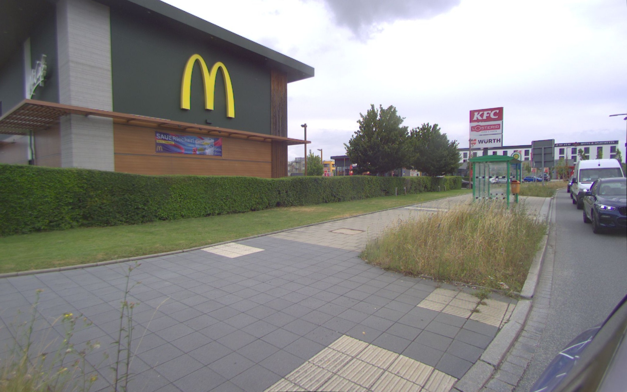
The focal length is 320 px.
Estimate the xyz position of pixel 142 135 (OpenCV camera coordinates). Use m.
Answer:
(-8.04, -2.63, 15.64)

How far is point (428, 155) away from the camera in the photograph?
30631 millimetres

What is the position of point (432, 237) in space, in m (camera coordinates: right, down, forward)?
(2.62, 0.93, 6.91)

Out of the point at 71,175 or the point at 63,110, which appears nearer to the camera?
the point at 71,175

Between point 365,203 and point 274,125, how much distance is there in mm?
9350

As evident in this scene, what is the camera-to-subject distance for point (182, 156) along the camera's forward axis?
17220 millimetres

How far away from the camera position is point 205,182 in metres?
11.5

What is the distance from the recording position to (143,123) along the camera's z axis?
51.4ft

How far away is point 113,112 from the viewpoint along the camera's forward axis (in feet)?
45.0

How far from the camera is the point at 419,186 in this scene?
28499 millimetres

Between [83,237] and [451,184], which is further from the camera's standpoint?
[451,184]

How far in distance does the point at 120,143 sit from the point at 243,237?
34.3 ft

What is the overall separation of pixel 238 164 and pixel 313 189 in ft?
20.5

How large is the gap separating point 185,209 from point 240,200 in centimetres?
228

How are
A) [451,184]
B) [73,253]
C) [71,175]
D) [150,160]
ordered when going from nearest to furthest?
[73,253] → [71,175] → [150,160] → [451,184]

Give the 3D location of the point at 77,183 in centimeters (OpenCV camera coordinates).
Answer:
(-626, -22, 875)

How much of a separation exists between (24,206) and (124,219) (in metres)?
2.28

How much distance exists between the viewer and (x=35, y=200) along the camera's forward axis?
817 centimetres

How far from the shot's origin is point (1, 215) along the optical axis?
7.84 m

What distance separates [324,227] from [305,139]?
48.6 feet

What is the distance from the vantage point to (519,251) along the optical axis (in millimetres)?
6173

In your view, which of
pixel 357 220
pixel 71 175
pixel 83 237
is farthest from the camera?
pixel 357 220

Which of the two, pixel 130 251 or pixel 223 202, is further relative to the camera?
pixel 223 202
